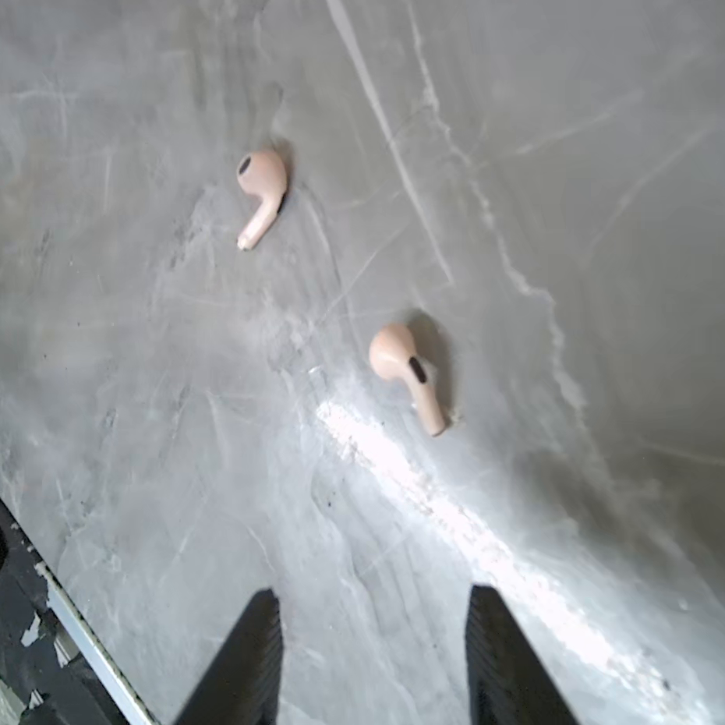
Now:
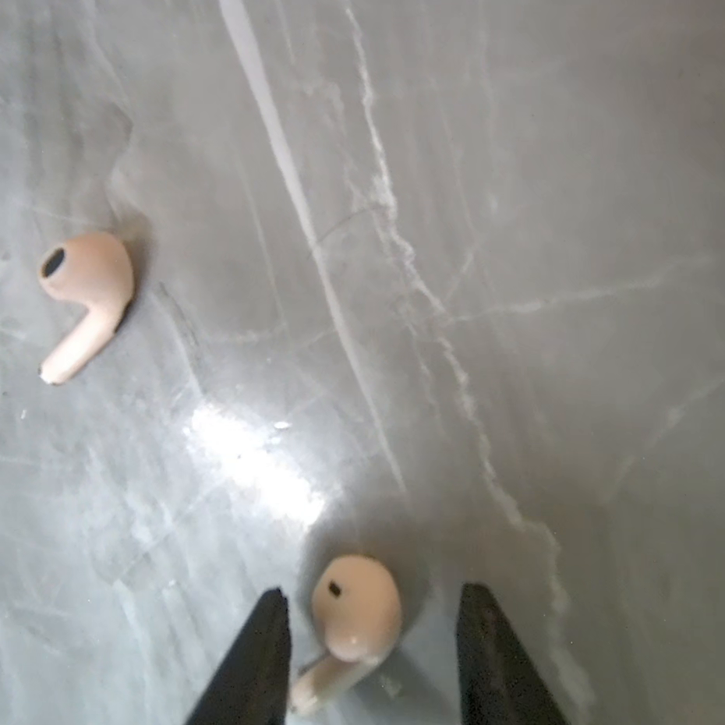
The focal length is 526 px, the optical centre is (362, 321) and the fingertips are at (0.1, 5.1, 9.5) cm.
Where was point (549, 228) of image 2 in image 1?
[534, 96]
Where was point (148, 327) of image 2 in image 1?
[296, 209]
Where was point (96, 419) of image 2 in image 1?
[267, 271]
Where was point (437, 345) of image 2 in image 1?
[468, 185]
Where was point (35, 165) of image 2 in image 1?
[230, 126]
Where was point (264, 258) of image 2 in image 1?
[361, 153]
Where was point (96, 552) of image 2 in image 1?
[270, 354]
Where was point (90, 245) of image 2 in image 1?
[264, 155]
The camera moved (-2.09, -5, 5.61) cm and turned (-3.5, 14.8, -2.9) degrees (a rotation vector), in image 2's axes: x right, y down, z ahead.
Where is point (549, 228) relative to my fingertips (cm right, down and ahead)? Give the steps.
Same point in image 1: (534, 96)
Lens distortion: small, but non-square pixels can throw off triangulation
Estimated depth: about 9.3 cm
Right of the camera: about 3.3 cm
Down from the camera: about -1.5 cm
Offset = (right, down, depth) - fingertips = (3.3, -1.5, 9.3) - (0.1, 5.1, 9.5) = (3.2, -6.6, -0.2) cm
Is that point where the fingertips would close? no
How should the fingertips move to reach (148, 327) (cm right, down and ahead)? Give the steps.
Same point in image 1: (296, 209)
Lens distortion: small, but non-square pixels can throw off triangulation
Estimated depth: about 11.0 cm
Right of the camera = (x - centre x) * depth / focal length = (148 - 362) * 11.0 / 526 = -4.5 cm
Down from the camera = (y - centre y) * depth / focal length = (327 - 321) * 11.0 / 526 = 0.1 cm
Offset = (right, down, depth) - fingertips = (-4.5, 0.1, 11.0) - (0.1, 5.1, 9.5) = (-4.6, -5.0, 1.5) cm
Is that point where the fingertips would close? no
